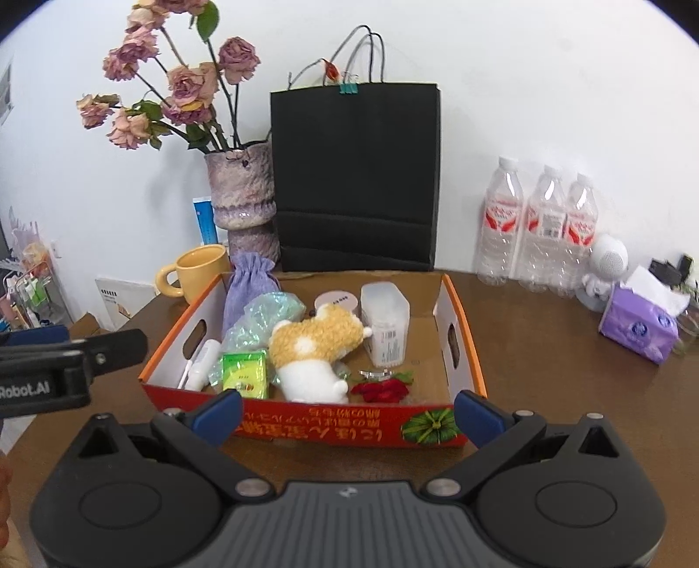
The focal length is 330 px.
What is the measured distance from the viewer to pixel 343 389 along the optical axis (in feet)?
0.970

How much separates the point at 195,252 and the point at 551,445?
1.951 feet

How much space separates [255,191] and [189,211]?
0.307m

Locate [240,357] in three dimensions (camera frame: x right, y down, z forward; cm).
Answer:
(-11.5, 4.4, 32.6)

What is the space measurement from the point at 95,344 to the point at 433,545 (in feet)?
0.486

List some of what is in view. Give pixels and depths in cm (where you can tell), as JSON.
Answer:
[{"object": "red artificial rose", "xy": [385, 389], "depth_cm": 31.2}, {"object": "brown wooden table", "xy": [546, 350], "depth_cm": 39.6}, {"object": "purple tissue pack", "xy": [640, 326]}, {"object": "translucent white plastic container", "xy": [385, 323], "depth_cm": 34.4}, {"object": "open red-and-orange cardboard box", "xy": [463, 332], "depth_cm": 32.4}]

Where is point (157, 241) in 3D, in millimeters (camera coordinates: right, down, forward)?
(-552, -214, 804)

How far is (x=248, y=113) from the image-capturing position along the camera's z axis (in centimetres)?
53.0

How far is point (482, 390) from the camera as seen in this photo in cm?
25.2

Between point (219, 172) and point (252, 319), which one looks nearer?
point (252, 319)

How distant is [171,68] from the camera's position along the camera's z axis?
1.606ft

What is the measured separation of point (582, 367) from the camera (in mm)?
359

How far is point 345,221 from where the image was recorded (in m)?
0.476

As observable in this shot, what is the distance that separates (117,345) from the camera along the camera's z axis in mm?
128

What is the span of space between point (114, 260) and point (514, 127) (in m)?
1.225

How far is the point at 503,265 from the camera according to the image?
1.681 feet

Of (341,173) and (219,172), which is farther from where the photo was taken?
(219,172)
